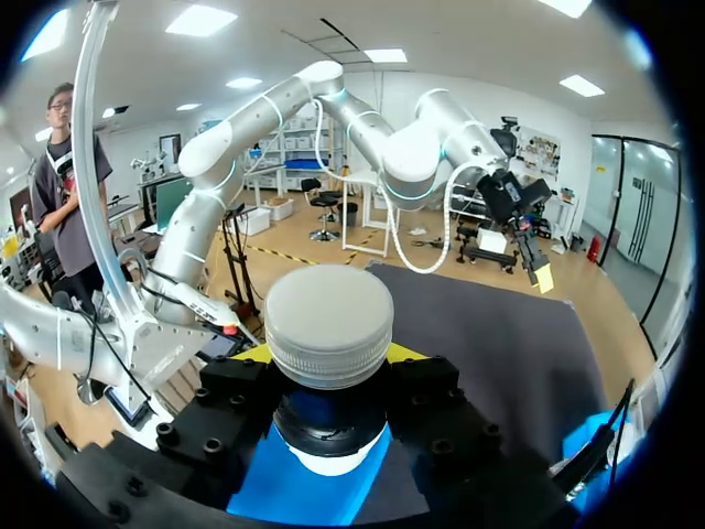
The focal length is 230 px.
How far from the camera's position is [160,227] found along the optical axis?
815mm

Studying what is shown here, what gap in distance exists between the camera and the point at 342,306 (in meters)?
0.08

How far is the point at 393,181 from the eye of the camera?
0.39 metres

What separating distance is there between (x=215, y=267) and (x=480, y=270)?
2.65m

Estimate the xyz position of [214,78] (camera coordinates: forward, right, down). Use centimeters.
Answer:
(292.3, -235.8, -337.4)

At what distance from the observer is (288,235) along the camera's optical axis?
263.8 cm

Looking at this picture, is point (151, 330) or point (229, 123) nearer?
point (151, 330)

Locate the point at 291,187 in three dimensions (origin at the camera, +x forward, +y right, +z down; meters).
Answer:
(4.285, -0.926, -1.345)

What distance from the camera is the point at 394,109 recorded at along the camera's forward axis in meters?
3.46

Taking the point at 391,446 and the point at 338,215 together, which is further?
the point at 338,215

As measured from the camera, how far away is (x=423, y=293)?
0.53 m

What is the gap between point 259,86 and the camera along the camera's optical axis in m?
3.78

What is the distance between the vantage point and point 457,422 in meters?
0.06

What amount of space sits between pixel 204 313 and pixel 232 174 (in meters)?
0.32

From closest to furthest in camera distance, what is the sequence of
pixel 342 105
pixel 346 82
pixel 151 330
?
pixel 151 330, pixel 342 105, pixel 346 82

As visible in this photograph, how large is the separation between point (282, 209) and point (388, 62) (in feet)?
10.01

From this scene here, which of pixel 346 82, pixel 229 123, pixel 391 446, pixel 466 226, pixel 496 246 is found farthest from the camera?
pixel 346 82

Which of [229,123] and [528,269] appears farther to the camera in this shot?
[229,123]

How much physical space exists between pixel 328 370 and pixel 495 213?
328mm

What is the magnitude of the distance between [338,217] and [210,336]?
2.47 metres

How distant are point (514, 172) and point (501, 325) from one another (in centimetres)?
414.0

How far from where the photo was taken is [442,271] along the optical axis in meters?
2.14

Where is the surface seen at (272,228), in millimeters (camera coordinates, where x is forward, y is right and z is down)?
(2816, -834, -364)
